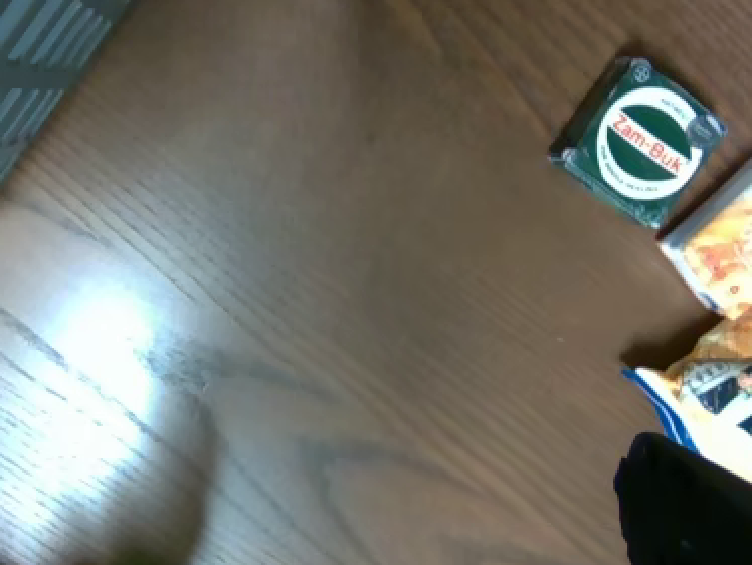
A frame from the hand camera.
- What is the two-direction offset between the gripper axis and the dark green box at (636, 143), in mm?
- In the gripper's frame, pointing the fingers straight at the dark green box at (636, 143) calls for a shift of 170 mm to the right and 27 mm down.
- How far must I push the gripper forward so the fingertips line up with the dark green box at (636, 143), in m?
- Around 0.246 m to go.
